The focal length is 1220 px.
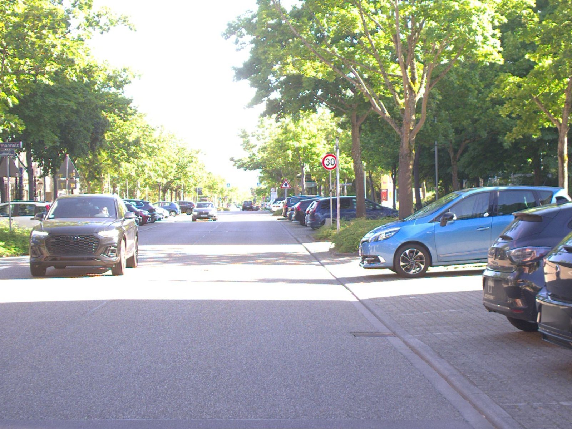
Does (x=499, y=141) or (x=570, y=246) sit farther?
(x=499, y=141)

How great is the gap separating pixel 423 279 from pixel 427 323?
770cm

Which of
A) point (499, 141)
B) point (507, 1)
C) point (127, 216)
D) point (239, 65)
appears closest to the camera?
point (127, 216)

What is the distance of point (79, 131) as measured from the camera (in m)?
57.9

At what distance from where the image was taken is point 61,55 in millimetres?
37627

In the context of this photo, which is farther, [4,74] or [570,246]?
[4,74]

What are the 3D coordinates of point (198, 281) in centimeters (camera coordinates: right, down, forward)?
(-165, 125, 2321)

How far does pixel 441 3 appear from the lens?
112 feet

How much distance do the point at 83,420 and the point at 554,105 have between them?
28.1 metres

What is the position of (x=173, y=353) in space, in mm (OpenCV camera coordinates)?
(-1140, 1391, 12387)

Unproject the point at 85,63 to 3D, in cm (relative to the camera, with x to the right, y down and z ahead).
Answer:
(-588, -438, 3578)

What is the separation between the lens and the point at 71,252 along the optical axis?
948 inches

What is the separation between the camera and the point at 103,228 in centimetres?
2455

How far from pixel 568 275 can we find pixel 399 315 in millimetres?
6846

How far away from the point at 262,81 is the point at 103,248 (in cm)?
2245

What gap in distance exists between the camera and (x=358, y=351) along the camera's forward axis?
12659mm

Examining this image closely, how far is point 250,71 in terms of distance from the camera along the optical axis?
157 feet

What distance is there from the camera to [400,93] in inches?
1600

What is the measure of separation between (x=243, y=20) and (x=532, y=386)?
26.9m

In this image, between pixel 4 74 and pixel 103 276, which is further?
pixel 4 74

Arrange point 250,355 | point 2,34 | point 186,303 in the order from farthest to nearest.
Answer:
point 2,34
point 186,303
point 250,355

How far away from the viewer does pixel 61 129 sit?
47.2 m

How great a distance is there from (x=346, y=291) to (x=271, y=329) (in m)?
6.37
